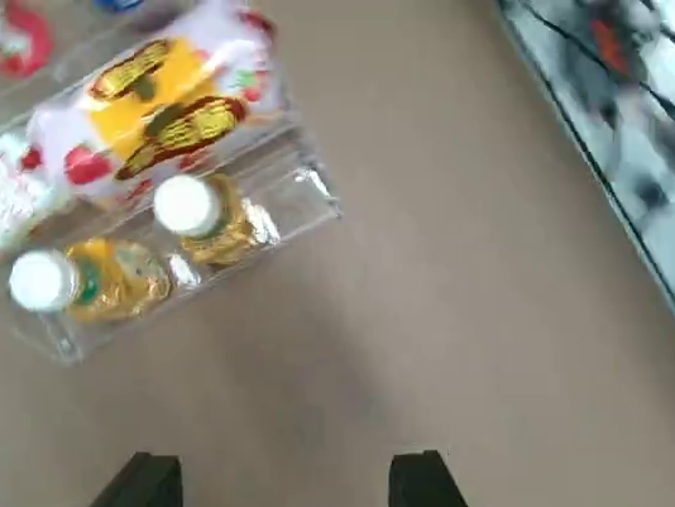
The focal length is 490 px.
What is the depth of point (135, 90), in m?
0.31
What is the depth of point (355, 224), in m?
0.48
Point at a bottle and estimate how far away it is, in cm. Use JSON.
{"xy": [104, 278], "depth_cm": 38.1}
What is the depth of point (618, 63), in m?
0.45
